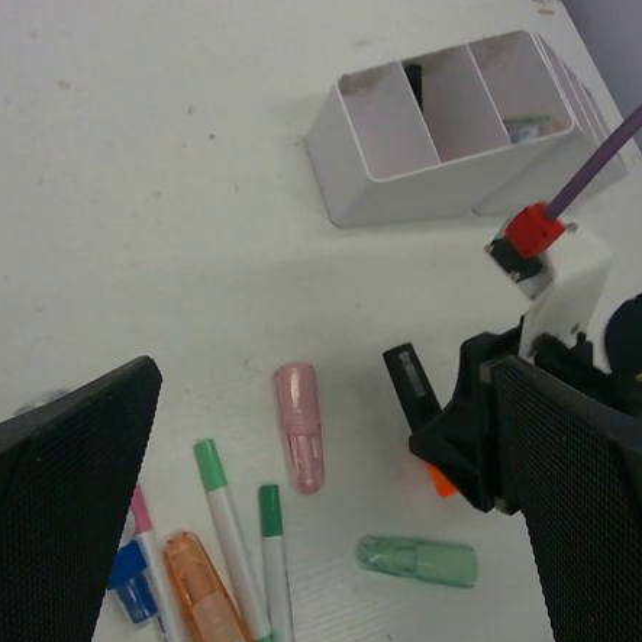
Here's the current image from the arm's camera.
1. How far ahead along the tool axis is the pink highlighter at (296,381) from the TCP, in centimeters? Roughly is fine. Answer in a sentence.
Only counting the approach direction, the pink highlighter at (296,381) is forward of the fingertip plane by 13 cm.
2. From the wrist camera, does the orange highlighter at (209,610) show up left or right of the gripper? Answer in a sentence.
With respect to the fingers, the orange highlighter at (209,610) is located on the left.
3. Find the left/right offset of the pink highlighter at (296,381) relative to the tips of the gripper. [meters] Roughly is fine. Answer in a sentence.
The side offset from the fingertips to the pink highlighter at (296,381) works out to 0.03 m to the left.
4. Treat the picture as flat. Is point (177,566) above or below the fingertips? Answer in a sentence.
Point (177,566) appears below the fingertips in the picture.
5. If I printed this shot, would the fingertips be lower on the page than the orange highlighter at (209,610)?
No.
